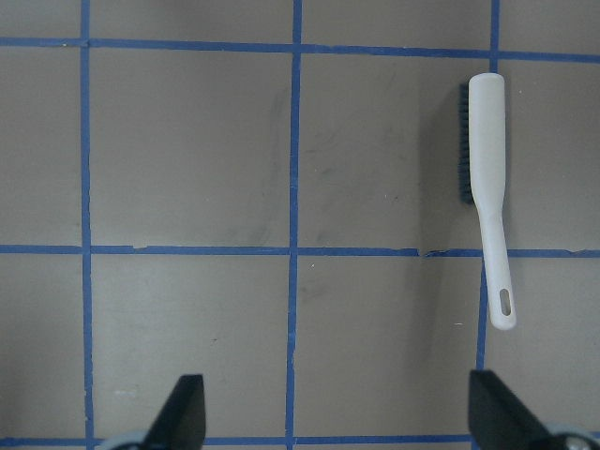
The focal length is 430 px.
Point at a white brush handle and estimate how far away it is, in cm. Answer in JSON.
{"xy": [486, 86], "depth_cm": 48.4}
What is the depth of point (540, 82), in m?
0.525
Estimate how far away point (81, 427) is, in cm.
53.2
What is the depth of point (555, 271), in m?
0.546
